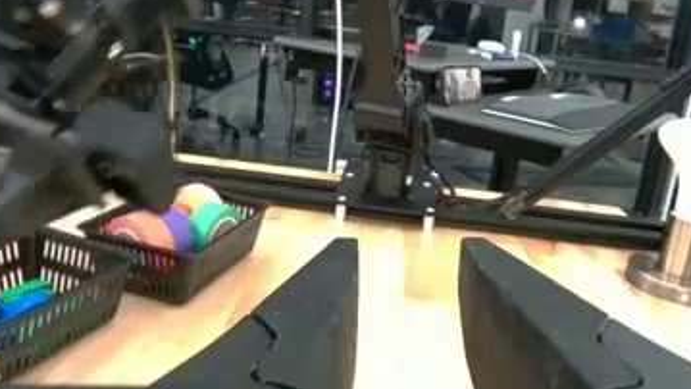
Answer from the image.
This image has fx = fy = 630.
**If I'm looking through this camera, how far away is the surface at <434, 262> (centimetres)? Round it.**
66

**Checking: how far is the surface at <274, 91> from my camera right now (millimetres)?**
3421

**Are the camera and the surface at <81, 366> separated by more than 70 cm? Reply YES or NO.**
NO.

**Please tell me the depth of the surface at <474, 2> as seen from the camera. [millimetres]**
1456

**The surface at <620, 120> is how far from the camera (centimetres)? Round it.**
74

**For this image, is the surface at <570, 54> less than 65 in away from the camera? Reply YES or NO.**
NO.

